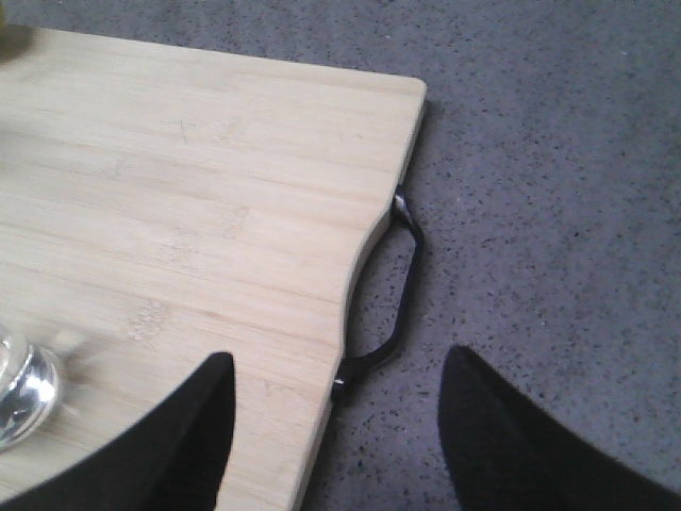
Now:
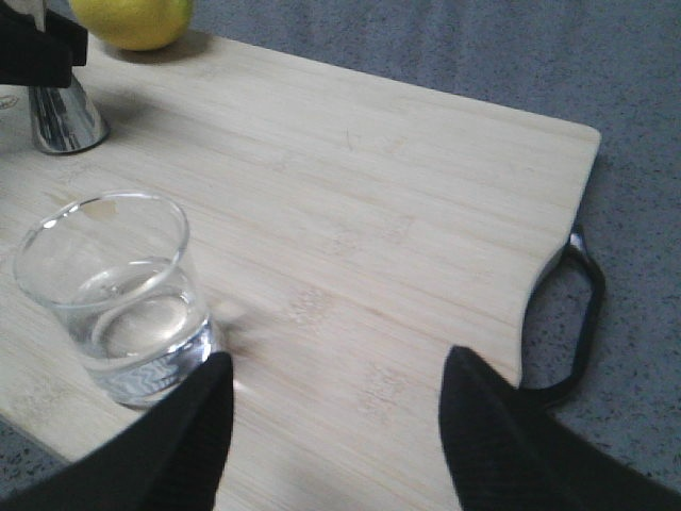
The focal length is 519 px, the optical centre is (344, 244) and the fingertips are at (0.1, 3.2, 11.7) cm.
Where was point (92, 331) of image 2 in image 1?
out of view
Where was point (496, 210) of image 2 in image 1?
[325, 185]
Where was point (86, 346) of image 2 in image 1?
out of view
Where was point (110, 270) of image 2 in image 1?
out of view
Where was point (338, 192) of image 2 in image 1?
[174, 192]
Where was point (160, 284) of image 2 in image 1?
out of view
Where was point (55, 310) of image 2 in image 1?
out of view
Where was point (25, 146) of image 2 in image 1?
out of view
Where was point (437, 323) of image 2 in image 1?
[269, 313]
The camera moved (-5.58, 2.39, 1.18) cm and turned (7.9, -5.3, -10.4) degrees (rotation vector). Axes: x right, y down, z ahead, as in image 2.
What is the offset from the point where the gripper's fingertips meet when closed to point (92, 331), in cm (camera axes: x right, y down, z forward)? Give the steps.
In image 1: out of view, so can't triangulate
Depth ~ 15.0 cm
Right of the camera = (x - centre x) * depth / focal length = (92 - 344) * 15.0 / 519 = -7.3 cm
Down from the camera = (y - centre y) * depth / focal length = (331 - 244) * 15.0 / 519 = 2.5 cm
From the fingertips = (right, down, depth) - fingertips = (-7.3, 2.5, 15.0) - (0.1, 3.2, 11.7) = (-7.4, -0.7, 3.3) cm
Would the fingertips close on that exact spot? no
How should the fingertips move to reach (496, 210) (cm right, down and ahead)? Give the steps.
In image 1: (325, 185)
Lens distortion: small
Without the rotation = (325, 185) rotated by (-7.9, 5.3, 10.4) degrees = (377, 258)
Shift in x = 377 - 496 = -119 px
Pixels from centre = 377 - 344 = 33 px
Depth = (focal length * move right - pixels from centre * move ahead) / shift = (519 * (-5.58) - 33 * 1.18) / (-119) = (-2896.02 - 38.94) / (-119) = -2934.96 / (-119) = 24.7 cm
Right of the camera = (x - centre x) * depth / focal length = (496 - 344) * 24.7 / 519 = 7.2 cm
Down from the camera = (y - centre y) * depth / focal length = (210 - 244) * 24.7 / 519 = -1.6 cm
From the fingertips = (right, down, depth) - fingertips = (7.2, -1.6, 24.7) - (0.1, 3.2, 11.7) = (7.1, -4.8, 13.0) cm
Would the fingertips close on that exact spot? no
